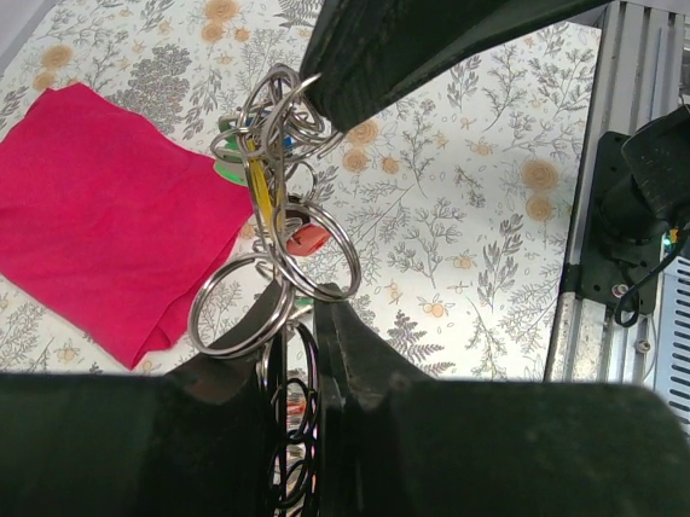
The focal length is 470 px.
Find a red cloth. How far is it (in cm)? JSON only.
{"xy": [102, 218], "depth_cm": 49.0}
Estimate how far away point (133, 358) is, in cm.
43.8
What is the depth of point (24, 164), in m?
0.52
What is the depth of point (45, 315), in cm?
47.0
